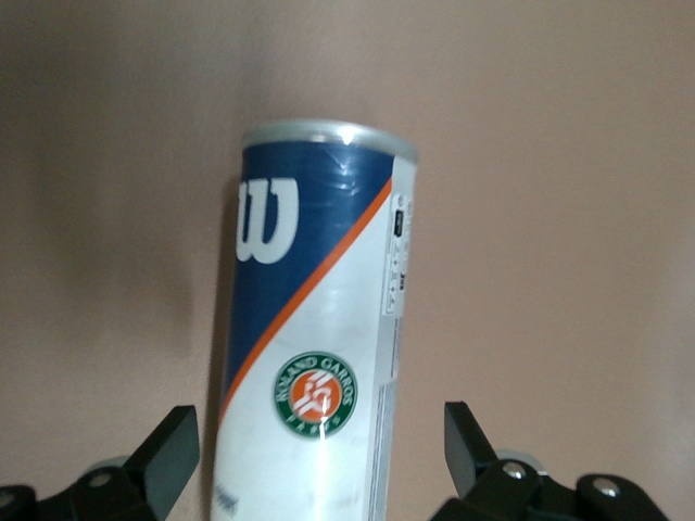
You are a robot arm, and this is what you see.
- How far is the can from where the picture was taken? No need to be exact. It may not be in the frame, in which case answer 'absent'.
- Approx. 15 cm.
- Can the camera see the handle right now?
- Nope.
